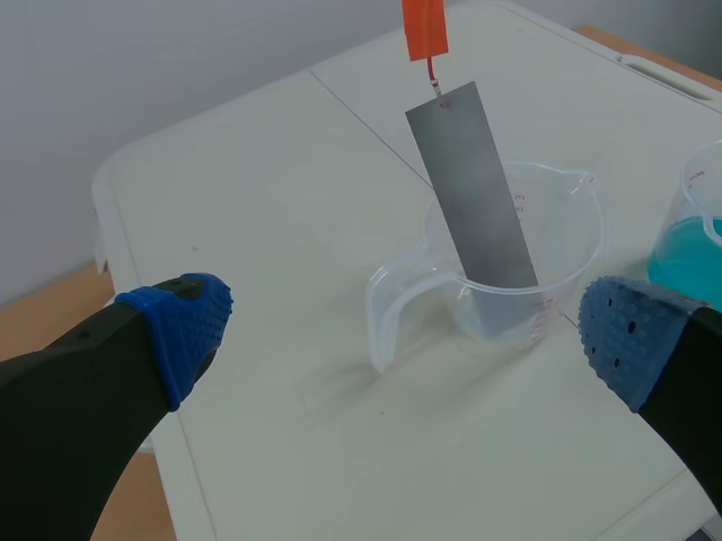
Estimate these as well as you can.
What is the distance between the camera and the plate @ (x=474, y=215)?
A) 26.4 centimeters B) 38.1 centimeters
A
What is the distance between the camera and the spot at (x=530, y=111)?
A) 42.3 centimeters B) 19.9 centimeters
A
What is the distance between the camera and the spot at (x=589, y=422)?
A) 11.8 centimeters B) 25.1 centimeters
B
